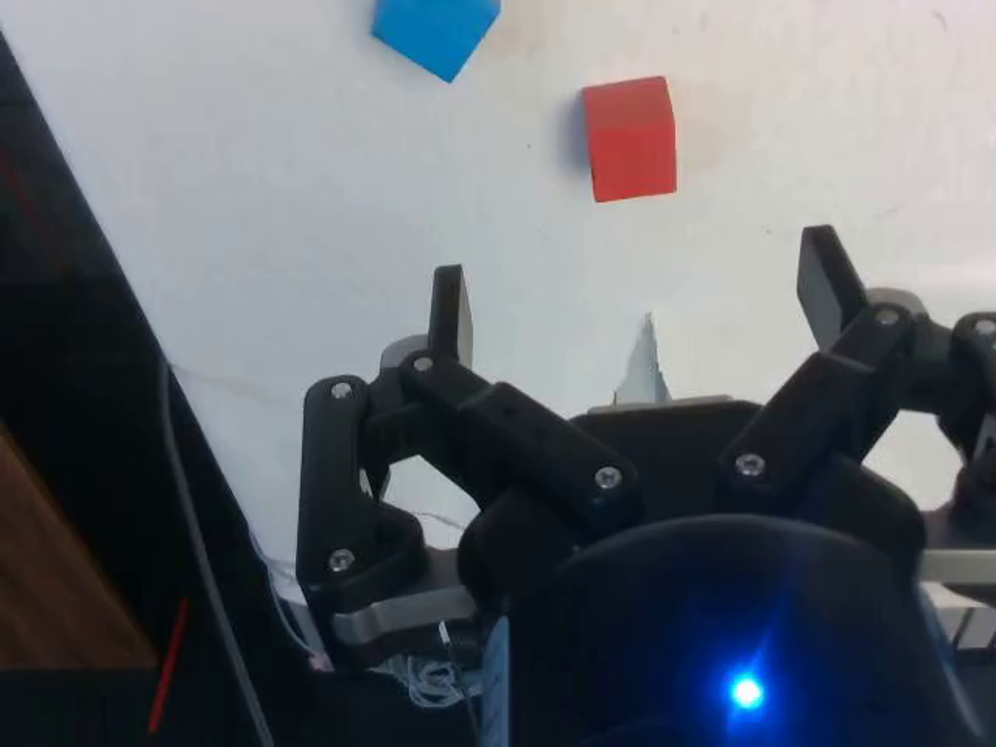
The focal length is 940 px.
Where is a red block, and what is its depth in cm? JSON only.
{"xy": [627, 115], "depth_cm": 53.4}
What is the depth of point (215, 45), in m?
0.552
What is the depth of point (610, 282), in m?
0.671
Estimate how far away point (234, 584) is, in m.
1.233
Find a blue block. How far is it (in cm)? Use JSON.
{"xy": [438, 31], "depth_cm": 49.2}
